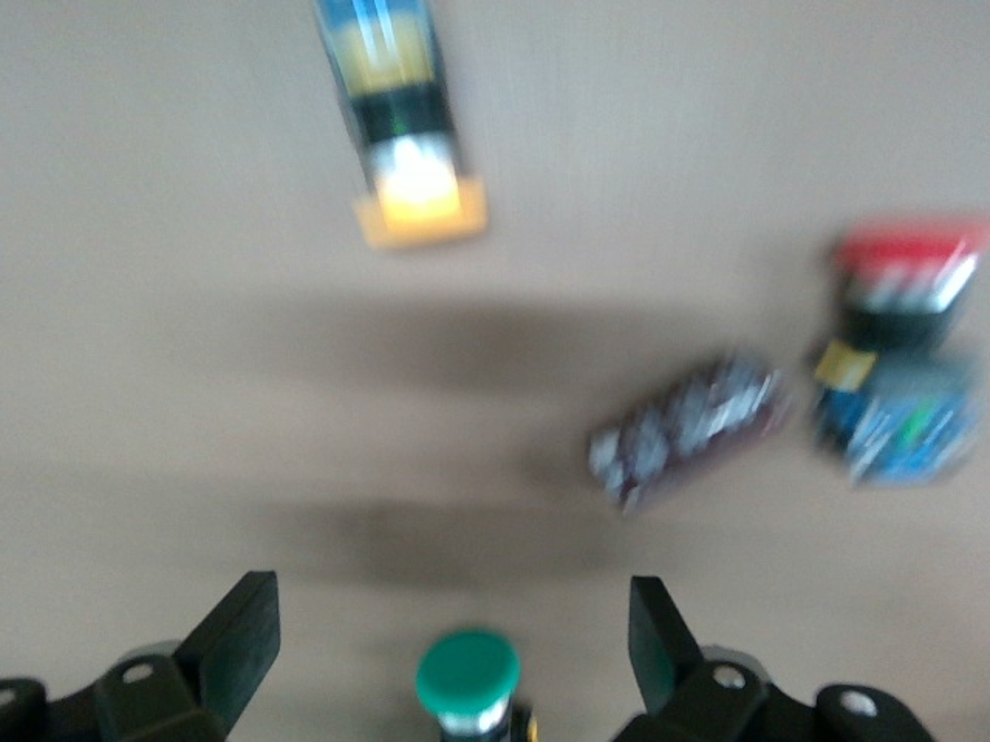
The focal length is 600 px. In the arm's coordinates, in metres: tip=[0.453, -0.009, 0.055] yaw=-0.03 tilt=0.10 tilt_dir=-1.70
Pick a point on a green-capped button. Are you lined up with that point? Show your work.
Green-capped button: at (469, 671)
Where the gripper would land: (470, 495)
Gap right in the picture ≈ -0.001 m
Gap up in the picture ≈ -0.068 m
Picture right, in the arm's axes = (cos(yaw), sin(yaw)) = (cos(-0.03), sin(-0.03)) = (1.000, -0.030)
Picture up, in the arm's axes = (-sin(yaw), cos(yaw)) = (0.030, 1.000)
Move = gap right * picture right + gap up * picture up = -0.001 * (1.000, -0.030) + (-0.068) * (0.030, 1.000) = (-0.003, -0.068) m
Target = tip + move = (0.453, -0.009) + (-0.003, -0.068) = (0.450, -0.077) m
Distance to move = sqrt((-0.003)^2 + (-0.068)^2) = 0.068 m
Lined up (within 0.02 m)? 0.068 >= 0.02, so no
